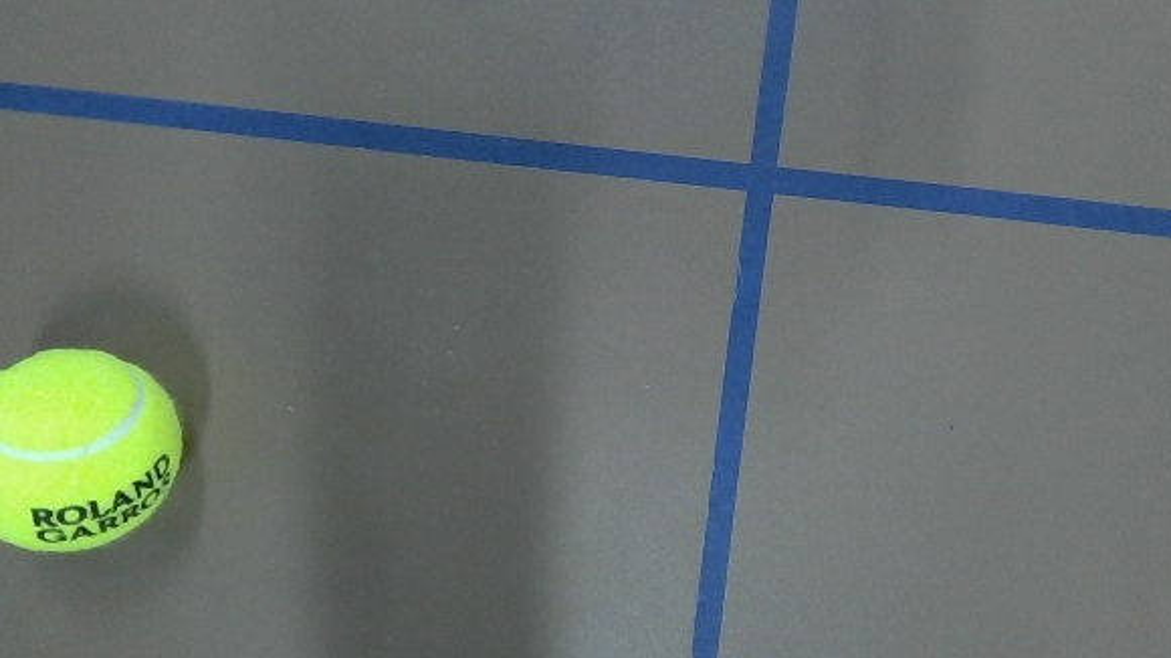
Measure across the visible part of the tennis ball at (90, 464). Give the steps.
Real size ≈ 6.6 cm
Edges: (90, 350), (90, 547)
Size in the image = 547 - 350 = 197 px
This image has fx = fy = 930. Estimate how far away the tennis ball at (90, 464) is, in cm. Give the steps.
Depth = focal length · real size / size in the image = 930 · 6.6 / 197 = 31.2 cm
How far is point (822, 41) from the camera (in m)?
0.343
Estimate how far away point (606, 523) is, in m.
0.355
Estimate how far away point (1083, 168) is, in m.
0.345
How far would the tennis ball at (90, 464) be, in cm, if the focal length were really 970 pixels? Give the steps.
Depth = focal length · real size / size in the image = 970 · 6.6 / 197 = 32.5 cm
